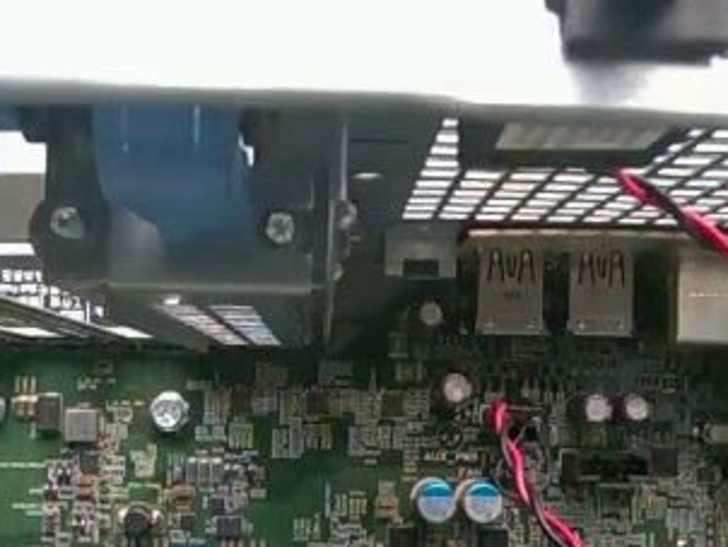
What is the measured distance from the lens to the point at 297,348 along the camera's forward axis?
7.74 inches

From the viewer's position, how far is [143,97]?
5.3 cm

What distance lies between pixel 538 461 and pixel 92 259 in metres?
0.131

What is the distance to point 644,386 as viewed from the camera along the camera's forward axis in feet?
0.662

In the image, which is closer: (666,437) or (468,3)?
(468,3)

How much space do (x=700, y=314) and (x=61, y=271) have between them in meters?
0.124

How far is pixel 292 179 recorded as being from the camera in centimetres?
9.2

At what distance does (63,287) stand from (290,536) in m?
0.113

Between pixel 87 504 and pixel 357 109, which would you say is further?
pixel 87 504

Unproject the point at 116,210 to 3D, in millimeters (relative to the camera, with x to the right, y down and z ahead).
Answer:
(-23, -6, 90)

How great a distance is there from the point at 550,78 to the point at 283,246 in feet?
0.143

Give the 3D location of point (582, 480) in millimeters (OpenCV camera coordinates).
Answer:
(46, 43, 195)

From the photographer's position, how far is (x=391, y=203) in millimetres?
152

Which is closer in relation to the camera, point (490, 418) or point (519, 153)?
point (519, 153)

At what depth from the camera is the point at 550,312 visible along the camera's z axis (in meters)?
0.196

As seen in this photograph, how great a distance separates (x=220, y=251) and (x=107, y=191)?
14 mm

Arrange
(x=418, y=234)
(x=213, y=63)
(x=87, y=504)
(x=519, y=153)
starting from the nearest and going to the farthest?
(x=213, y=63) → (x=519, y=153) → (x=418, y=234) → (x=87, y=504)

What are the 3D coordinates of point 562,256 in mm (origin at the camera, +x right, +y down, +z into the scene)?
(39, -3, 190)

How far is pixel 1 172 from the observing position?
0.305ft

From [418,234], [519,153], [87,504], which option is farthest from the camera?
[87,504]

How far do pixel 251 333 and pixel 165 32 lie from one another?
0.104m

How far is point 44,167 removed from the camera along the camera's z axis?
0.296 feet

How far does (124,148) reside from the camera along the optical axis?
7.9 centimetres
